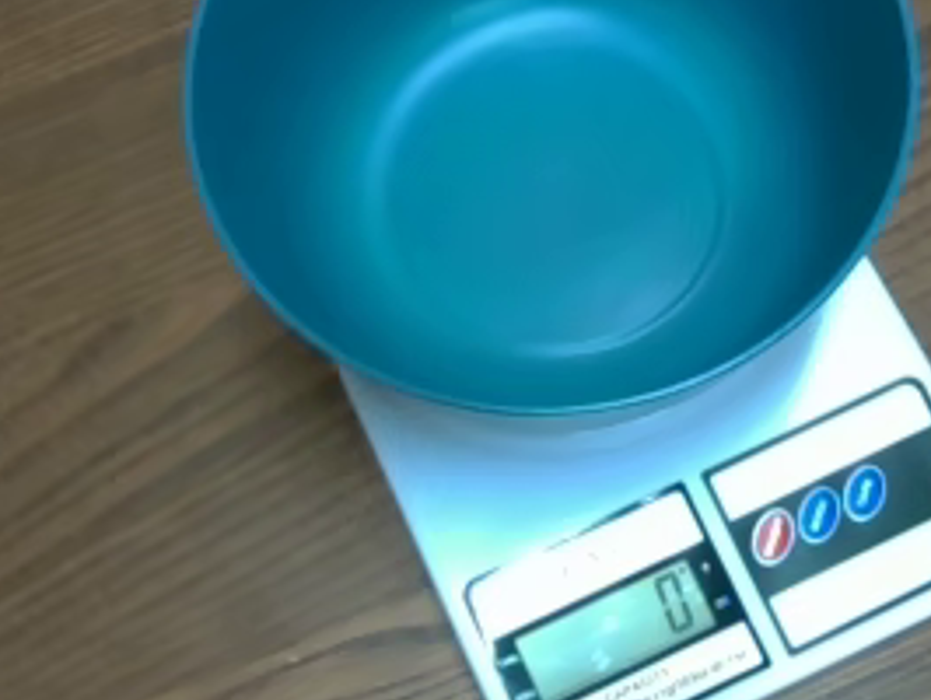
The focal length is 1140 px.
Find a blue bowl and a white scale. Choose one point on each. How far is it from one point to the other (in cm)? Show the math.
Blue bowl: pixel (558, 64), depth ≈ 32.6 cm
White scale: pixel (684, 547), depth ≈ 31.3 cm
Difference in the image plane ≈ 14.2 cm
Depth difference = 32.6 - 31.3 = 1.3 cm
Total distance = √(difference in the image plane² + depth difference²) = √(14.2² + 1.3²) = 14.3 cm
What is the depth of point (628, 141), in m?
0.32
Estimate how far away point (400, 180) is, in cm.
31.8
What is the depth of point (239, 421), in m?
0.35
